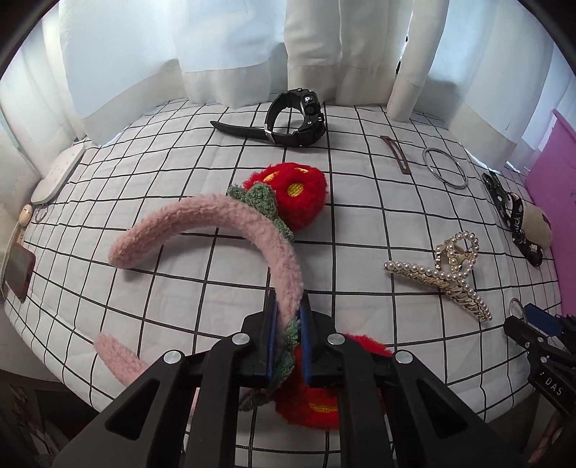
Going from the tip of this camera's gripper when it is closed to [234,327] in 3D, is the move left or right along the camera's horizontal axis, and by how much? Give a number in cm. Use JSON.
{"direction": "left", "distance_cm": 3.5}

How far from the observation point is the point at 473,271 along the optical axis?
6.05 inches

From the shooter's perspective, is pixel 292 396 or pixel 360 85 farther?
pixel 360 85

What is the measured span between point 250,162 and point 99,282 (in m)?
0.195

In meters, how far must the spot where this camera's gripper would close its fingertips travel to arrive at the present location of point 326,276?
0.041

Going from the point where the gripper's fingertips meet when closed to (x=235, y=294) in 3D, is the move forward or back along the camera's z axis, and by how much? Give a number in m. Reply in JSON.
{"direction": "forward", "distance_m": 0.021}

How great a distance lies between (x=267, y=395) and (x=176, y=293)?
4.16 inches

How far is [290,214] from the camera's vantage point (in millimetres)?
144

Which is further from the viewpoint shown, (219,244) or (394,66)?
(394,66)

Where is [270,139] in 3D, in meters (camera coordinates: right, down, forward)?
(-0.017, -0.108, 0.220)

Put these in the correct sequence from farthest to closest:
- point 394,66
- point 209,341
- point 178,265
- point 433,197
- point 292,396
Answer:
1. point 394,66
2. point 433,197
3. point 178,265
4. point 209,341
5. point 292,396

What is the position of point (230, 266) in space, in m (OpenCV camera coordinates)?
(-0.042, 0.020, 0.162)

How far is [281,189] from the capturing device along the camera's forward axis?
14.3cm

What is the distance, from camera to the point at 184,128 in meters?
0.254

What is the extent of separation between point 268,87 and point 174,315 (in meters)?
0.316

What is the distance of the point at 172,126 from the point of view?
26.0 centimetres

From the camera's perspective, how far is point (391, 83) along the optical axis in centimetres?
25.0

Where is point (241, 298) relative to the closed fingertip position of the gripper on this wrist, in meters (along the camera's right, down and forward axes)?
(-0.032, 0.006, 0.020)

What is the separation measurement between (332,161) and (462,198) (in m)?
0.165

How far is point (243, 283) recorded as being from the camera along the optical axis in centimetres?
15.6

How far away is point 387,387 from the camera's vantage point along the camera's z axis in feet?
0.195

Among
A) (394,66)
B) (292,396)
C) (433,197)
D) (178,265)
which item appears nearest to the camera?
(292,396)

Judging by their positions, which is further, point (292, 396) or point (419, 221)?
point (419, 221)

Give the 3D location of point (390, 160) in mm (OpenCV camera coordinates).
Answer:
(118, -91, 220)

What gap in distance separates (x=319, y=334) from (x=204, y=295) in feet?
0.330

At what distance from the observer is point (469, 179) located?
0.215m

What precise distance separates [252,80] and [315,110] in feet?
0.429
